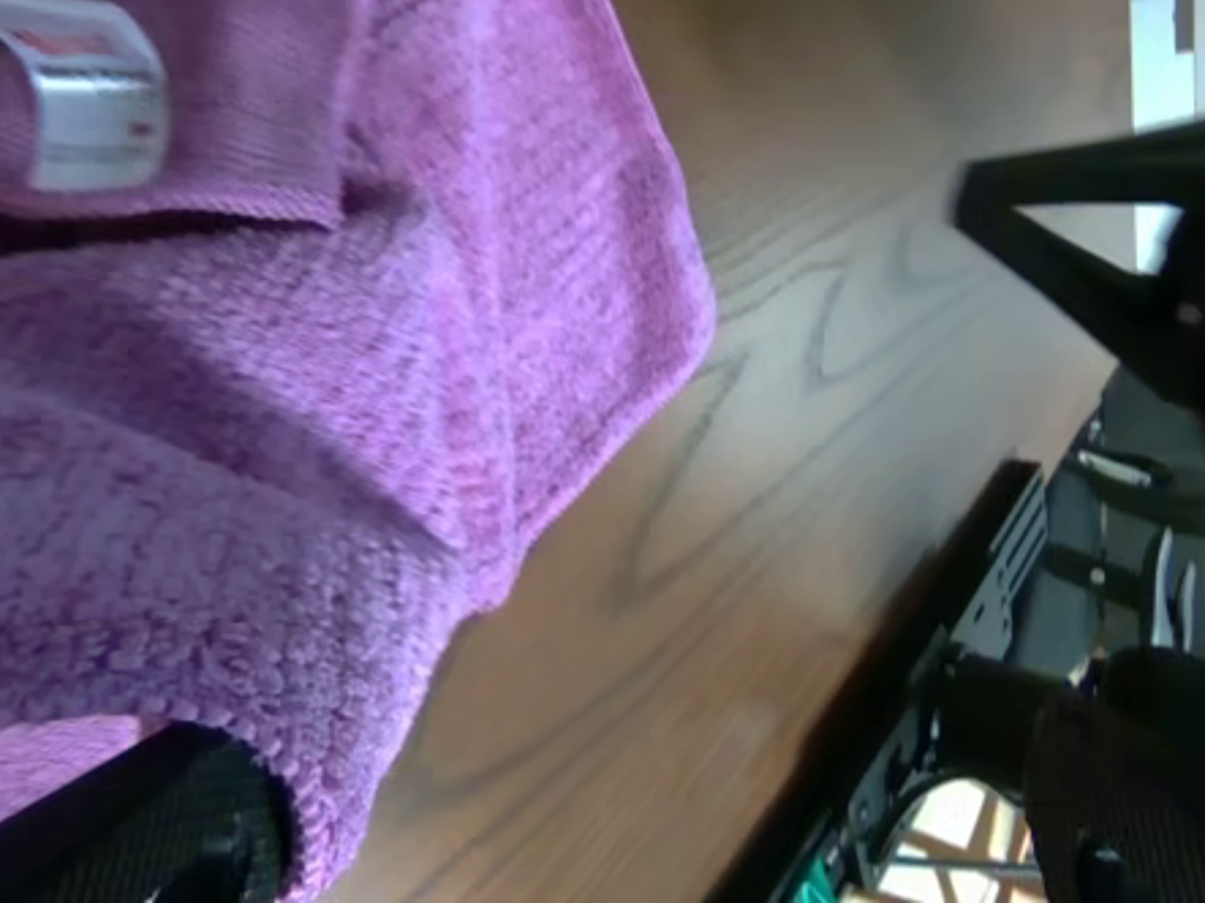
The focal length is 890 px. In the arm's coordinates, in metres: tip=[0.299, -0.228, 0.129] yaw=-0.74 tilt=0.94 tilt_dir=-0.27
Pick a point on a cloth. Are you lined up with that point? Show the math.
Cloth: at (210, 409)
Going straight down, the gripper lands at: (132, 537)
Error right in the image ≈ -0.010 m (measured in the arm's xy plane; from this camera angle, the point appears right of the landing spot)
Error up in the image ≈ 0.030 m
Image right, in the arm's axes = (cos(yaw), sin(yaw)) = (cos(-0.74), sin(-0.74)) = (0.738, -0.674)
Image up, in the arm's axes = (-sin(yaw), cos(yaw)) = (0.674, 0.738)
Move = error right × image right + error up × image up = -0.010 × (0.738, -0.674) + 0.030 × (0.674, 0.738) = (0.013, 0.029) m
New position = tip + move = (0.299, -0.228) + (0.013, 0.029) = (0.312, -0.199) m
Length of the move = √(0.013² + 0.029²) = 0.032 m
Lined up (within 0.02 m)? 0.032 ≥ 0.02, so no
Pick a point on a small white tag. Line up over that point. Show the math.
Small white tag: at (72, 36)
Going straight down, the gripper lands at: (132, 537)
Error right in the image ≈ -0.016 m
Error up in the image ≈ 0.092 m
Image right, in the arm's axes = (cos(yaw), sin(yaw)) = (cos(-0.74), sin(-0.74)) = (0.738, -0.674)
Image up, in the arm's axes = (-sin(yaw), cos(yaw)) = (0.674, 0.738)
Move = error right × image right + error up × image up = -0.016 × (0.738, -0.674) + 0.092 × (0.674, 0.738) = (0.050, 0.079) m
New position = tip + move = (0.299, -0.228) + (0.050, 0.079) = (0.349, -0.149) m
Length of the move = √(0.050² + 0.079²) = 0.093 m
Already lined up (within 0.02 m)? 0.093 ≥ 0.02, so no
